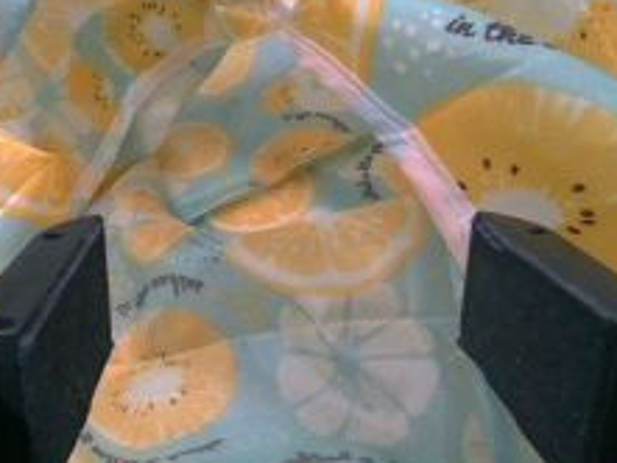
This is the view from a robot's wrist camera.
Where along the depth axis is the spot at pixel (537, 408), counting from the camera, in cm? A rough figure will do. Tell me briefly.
Depth: 8 cm.

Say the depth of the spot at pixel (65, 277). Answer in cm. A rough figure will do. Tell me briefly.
Estimated at 8 cm.

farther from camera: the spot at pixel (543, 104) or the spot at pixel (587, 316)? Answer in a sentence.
The spot at pixel (543, 104) is farther.

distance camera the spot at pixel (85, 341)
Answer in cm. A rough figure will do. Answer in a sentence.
It's 9 cm away.

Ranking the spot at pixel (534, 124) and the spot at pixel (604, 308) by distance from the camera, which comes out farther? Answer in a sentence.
The spot at pixel (534, 124) is deeper.

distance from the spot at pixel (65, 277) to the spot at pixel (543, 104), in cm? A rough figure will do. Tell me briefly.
About 8 cm.

